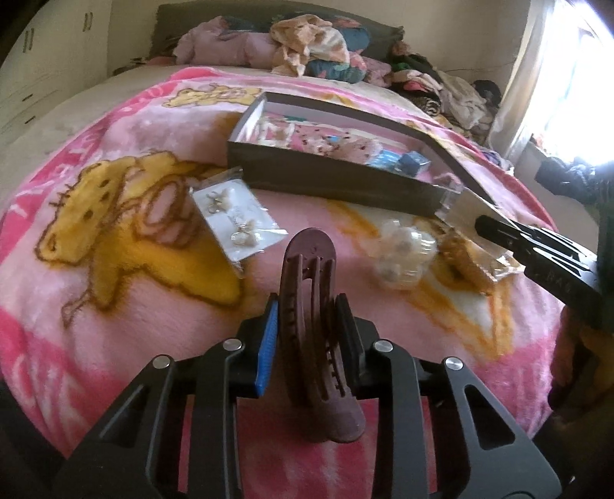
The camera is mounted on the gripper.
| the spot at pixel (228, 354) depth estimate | 6.9cm. |
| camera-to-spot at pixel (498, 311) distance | 15.9cm. |
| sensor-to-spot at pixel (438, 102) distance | 127.2cm. |
